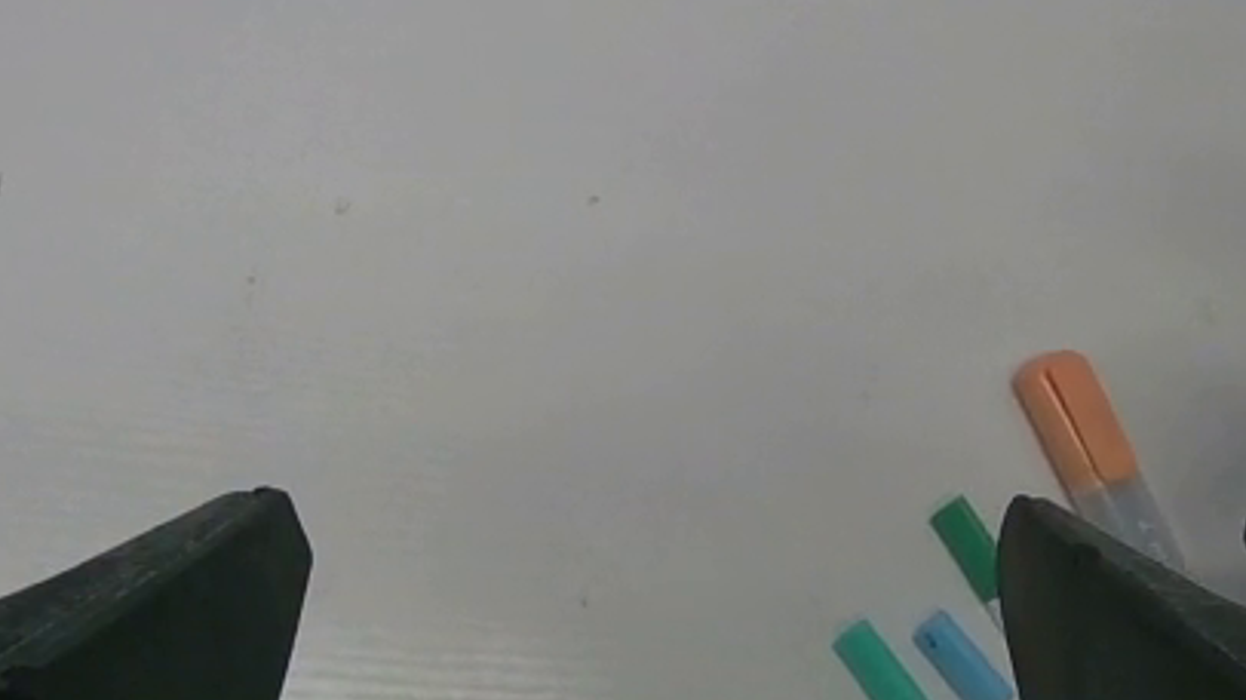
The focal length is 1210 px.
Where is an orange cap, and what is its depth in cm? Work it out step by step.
Position in the image: (1069, 406)
Edge pixels: (1043, 357), (1106, 483)
Apparent span = √((1106 − 1043)² + (483 − 357)²) = 141 px
Actual span ≈ 4.4 cm
Distance from the camera = focal length × actual span ÷ apparent span = 1210 × 4.4 ÷ 141 = 37.8 cm
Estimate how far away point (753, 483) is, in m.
0.35
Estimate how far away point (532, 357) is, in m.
0.35
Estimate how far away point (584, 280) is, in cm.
36.1
